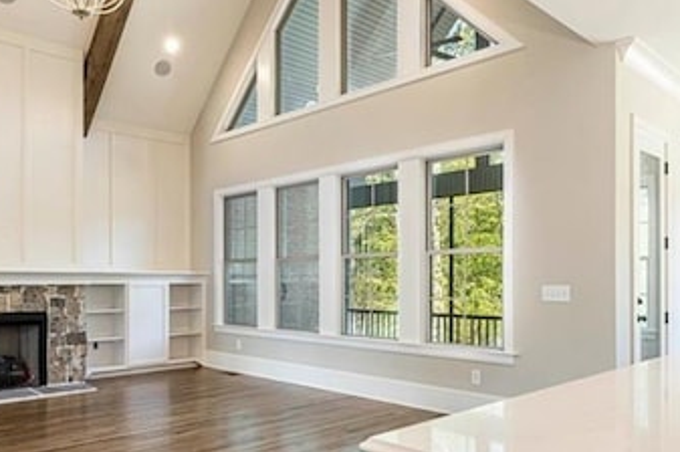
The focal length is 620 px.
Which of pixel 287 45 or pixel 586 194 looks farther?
pixel 287 45

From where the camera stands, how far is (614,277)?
15.3ft

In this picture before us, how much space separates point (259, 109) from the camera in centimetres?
782

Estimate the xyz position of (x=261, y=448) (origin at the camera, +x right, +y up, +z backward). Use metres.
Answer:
(-0.59, -1.65, -4.44)

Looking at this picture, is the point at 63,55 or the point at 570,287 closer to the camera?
the point at 570,287

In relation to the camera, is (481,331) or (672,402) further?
(481,331)

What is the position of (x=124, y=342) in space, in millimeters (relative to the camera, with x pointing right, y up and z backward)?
(-2795, -1502, -7737)

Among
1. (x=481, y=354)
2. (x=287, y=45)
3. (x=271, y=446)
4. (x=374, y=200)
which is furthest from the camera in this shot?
(x=287, y=45)

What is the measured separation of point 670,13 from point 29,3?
19.5 feet

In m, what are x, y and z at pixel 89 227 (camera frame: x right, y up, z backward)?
(-3.17, -0.02, -7.67)

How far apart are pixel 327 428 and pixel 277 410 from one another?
80 centimetres

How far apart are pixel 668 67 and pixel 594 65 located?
829mm

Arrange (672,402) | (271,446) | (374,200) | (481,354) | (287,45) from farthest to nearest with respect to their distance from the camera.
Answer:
1. (287,45)
2. (374,200)
3. (481,354)
4. (271,446)
5. (672,402)

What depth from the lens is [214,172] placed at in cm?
844

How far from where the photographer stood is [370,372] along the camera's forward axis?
629cm

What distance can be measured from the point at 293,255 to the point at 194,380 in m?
1.94

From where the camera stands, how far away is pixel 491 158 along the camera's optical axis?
220 inches

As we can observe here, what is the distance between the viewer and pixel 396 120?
6188 millimetres

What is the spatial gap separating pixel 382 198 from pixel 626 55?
2.48 metres

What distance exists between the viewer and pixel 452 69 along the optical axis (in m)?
5.78

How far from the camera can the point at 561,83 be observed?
5.06m

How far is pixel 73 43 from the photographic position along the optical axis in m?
7.27

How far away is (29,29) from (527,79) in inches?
208
